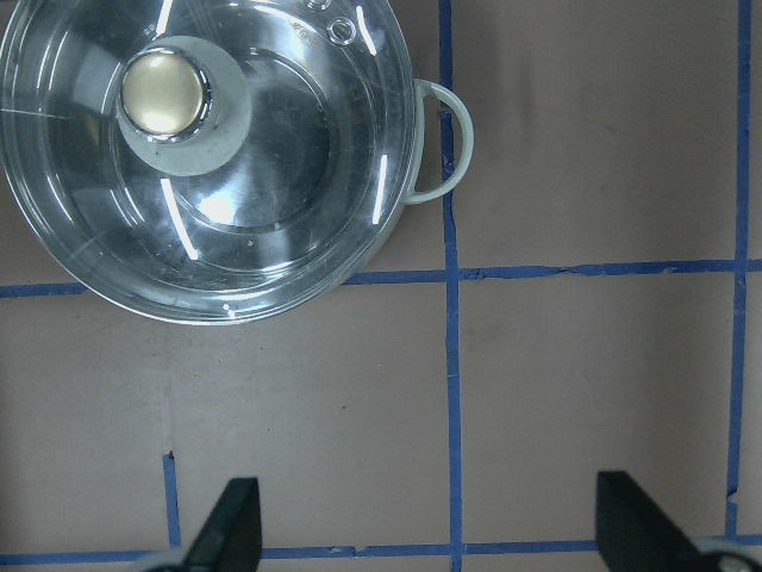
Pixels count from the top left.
[INFO] the lid seen at (273,203) depth along approach from fingertips: 25.2 cm
[INFO] finger alignment to the lid seen at (273,203): 9.2 cm left, then 9.0 cm up
